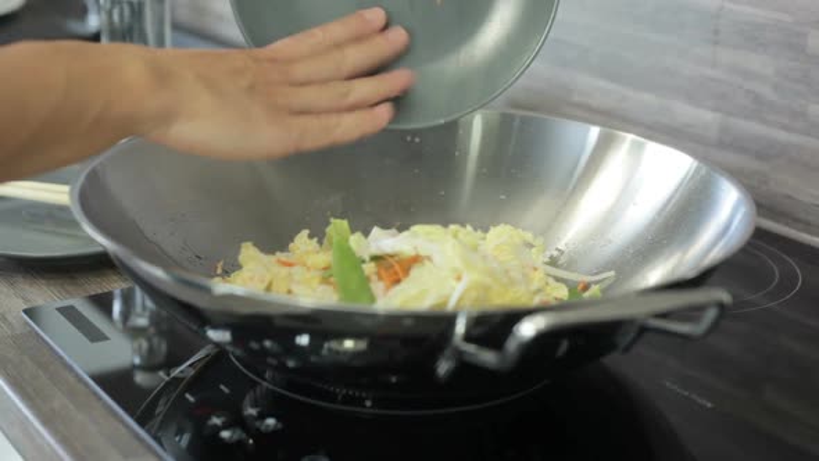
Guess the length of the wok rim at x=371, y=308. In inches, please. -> 12.5 in
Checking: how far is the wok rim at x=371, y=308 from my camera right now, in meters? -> 0.758 m
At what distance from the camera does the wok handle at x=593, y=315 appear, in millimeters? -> 746 mm
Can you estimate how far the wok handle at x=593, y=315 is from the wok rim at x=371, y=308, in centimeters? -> 10.3 cm
